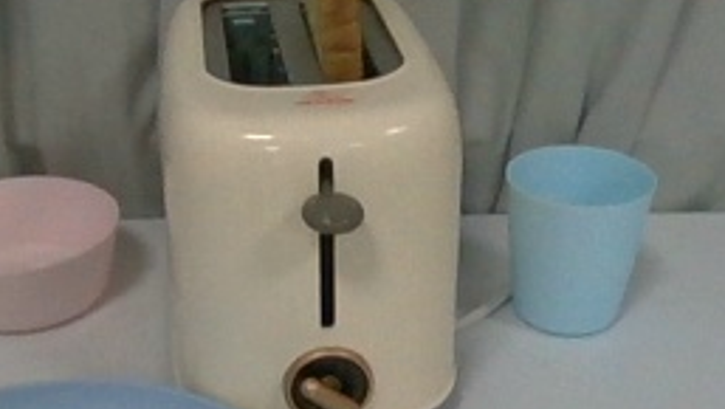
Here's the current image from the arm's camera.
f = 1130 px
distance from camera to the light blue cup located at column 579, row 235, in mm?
566 millimetres

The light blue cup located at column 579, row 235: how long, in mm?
104 millimetres

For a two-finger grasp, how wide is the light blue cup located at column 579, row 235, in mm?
68 millimetres

